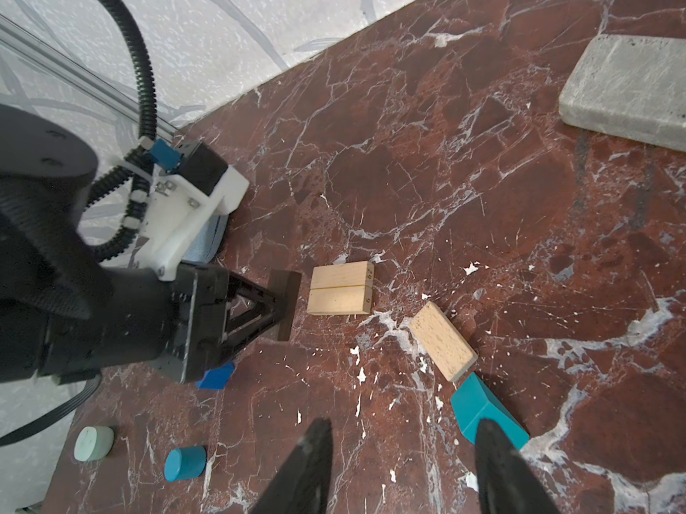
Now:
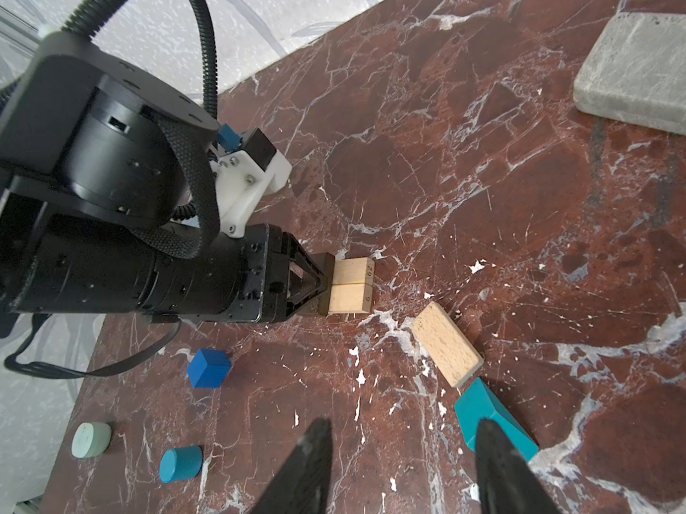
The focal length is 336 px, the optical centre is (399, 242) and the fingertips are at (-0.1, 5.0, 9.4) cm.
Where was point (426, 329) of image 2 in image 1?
[423, 327]
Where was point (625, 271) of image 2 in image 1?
[607, 271]
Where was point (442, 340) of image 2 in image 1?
[438, 337]
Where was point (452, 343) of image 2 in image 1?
[448, 340]
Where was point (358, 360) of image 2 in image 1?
[358, 358]
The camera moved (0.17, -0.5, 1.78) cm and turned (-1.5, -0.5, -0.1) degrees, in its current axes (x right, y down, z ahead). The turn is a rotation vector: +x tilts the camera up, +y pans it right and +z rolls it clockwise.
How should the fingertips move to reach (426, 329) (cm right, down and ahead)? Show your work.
Match in image 1: (423, 327)
Lens distortion: small
Without the rotation = (423, 327) rotated by (1.5, 0.5, 0.1) degrees = (426, 318)
Disparity in y = 318 − 329 = -11 px
Pixels from centre = 318 − 242 = 76 px
Depth = (focal length × move down − pixels from centre × move ahead) ÷ disparity = (336 × (-0.5) − 76 × 1.78) ÷ (-11) = (-168 − 135.28) ÷ (-11) = -303.28 ÷ (-11) = 27.6 cm
Right of the camera ≈ 2.2 cm
Down from the camera ≈ 6.6 cm
Offset = (right, down, depth) − fingertips = (2.2, 6.6, 27.6) − (-0.1, 5.0, 9.4) = (2.3, 1.6, 18.2) cm
Is that point where the fingertips would close? no
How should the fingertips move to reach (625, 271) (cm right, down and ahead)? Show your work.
Match in image 1: (607, 271)
Lens distortion: small
Without the rotation = (607, 271) rotated by (1.5, 0.5, 0.1) degrees = (611, 263)
Disparity in x = 611 − 625 = -14 px
Pixels from centre = 611 − 399 = 212 px
Depth = (focal length × move right − pixels from centre × move ahead) ÷ disparity = (336 × 0.17 − 212 × 1.78) ÷ (-14) = (57.12 − 377.36) ÷ (-14) = -320.24 ÷ (-14) = 22.9 cm
Right of the camera = (x − centre x) × depth ÷ focal length = (625 − 399) × 22.9 ÷ 336 = 15.4 cm
Down from the camera = (y − centre y) × depth ÷ focal length = (271 − 242) × 22.9 ÷ 336 = 2.0 cm
Offset = (right, down, depth) − fingertips = (15.4, 2.0, 22.9) − (-0.1, 5.0, 9.4) = (15.5, -3.0, 13.5) cm
Is that point where the fingertips would close? no
